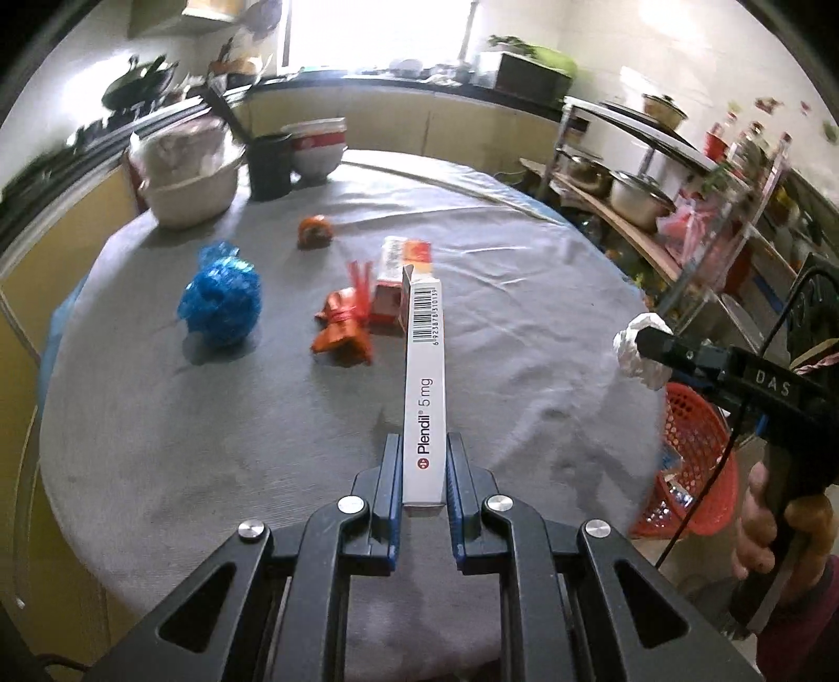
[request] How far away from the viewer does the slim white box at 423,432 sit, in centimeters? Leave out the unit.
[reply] 11.1
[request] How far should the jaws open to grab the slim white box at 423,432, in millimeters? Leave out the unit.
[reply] 15
